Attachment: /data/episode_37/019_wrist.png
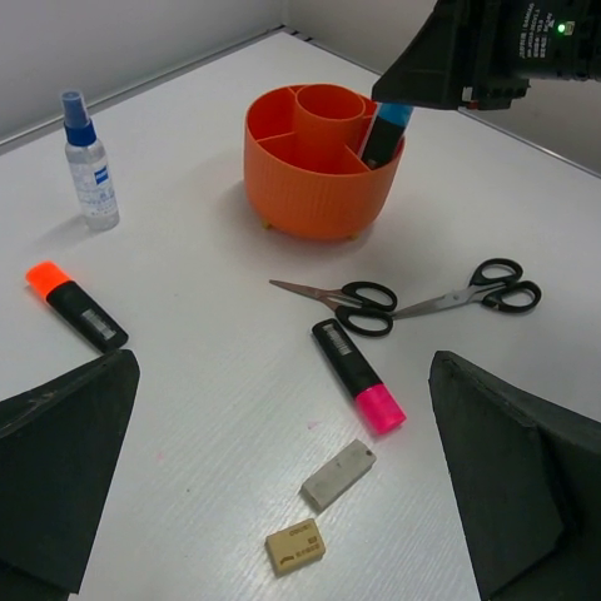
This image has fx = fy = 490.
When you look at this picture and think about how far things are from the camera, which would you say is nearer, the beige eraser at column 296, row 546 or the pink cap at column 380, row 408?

the beige eraser

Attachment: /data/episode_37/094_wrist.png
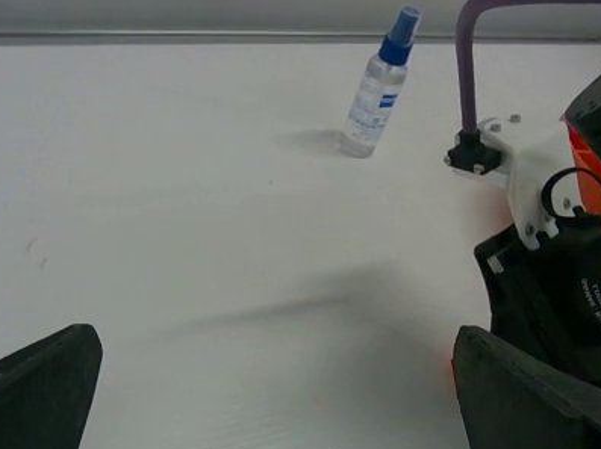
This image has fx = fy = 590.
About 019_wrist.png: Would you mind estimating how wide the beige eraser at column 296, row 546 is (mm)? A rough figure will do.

24 mm

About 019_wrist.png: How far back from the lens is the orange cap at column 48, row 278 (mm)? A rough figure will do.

398 mm

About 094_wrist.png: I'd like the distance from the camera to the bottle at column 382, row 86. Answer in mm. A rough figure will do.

451 mm

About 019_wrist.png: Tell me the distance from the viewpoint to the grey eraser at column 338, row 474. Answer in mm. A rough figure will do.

334 mm

